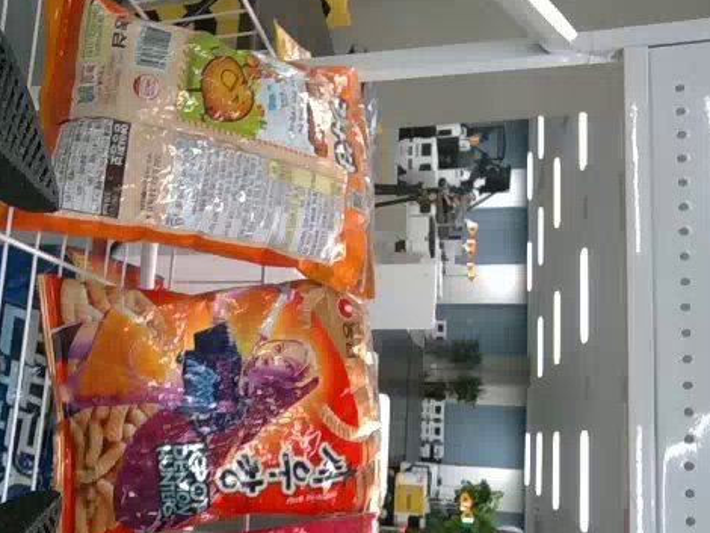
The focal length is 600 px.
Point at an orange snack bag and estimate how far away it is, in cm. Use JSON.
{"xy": [189, 141], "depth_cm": 34.4}
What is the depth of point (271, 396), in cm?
37.8
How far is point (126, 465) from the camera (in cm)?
35.0
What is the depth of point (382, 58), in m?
0.434
